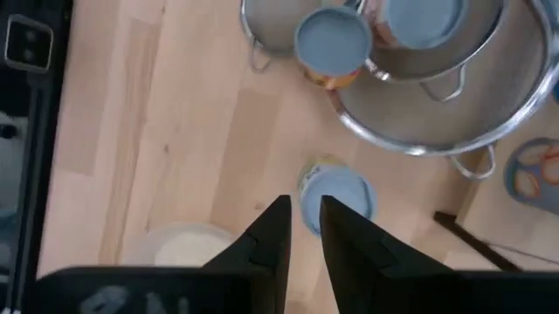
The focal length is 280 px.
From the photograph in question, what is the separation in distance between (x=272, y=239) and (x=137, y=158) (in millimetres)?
298

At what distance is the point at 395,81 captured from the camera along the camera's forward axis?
24.9 cm

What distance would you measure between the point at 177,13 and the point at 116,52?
7.8 centimetres

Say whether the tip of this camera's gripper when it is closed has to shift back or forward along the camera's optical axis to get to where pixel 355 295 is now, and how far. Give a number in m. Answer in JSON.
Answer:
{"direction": "back", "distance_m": 0.042}

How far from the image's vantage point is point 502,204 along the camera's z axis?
0.28m

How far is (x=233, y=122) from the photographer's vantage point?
310 mm

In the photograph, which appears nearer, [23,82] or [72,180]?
[23,82]

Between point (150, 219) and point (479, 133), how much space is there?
0.34 metres

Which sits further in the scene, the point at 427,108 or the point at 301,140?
the point at 301,140

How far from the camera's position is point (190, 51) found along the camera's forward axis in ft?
0.97

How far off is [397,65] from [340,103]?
0.192 feet

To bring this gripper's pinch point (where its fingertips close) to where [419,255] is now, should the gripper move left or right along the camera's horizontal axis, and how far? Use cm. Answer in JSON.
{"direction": "right", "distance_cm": 1.9}

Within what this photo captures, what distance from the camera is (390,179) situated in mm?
320

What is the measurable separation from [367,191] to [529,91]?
0.461 feet

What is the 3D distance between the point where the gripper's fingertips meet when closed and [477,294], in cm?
7.5

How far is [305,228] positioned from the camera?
0.33 metres

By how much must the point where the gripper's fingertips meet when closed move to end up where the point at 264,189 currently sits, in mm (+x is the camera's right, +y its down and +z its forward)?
(-29, 17, 214)

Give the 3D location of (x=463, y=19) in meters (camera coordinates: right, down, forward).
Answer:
(0.142, -0.108, 0.218)

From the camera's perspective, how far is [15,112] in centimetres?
30.4

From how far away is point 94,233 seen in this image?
334 mm

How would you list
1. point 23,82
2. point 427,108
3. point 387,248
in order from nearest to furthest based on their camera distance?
point 387,248, point 427,108, point 23,82

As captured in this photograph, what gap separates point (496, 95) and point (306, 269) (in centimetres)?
25.9

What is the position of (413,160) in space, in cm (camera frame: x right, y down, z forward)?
(14.9, 0.2, 31.6)

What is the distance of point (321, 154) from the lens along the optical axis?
0.32 meters

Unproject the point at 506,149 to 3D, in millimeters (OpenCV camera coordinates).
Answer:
(216, -8, 269)

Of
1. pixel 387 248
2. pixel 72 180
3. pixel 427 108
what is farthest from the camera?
pixel 72 180

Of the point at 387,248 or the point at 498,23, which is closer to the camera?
the point at 387,248
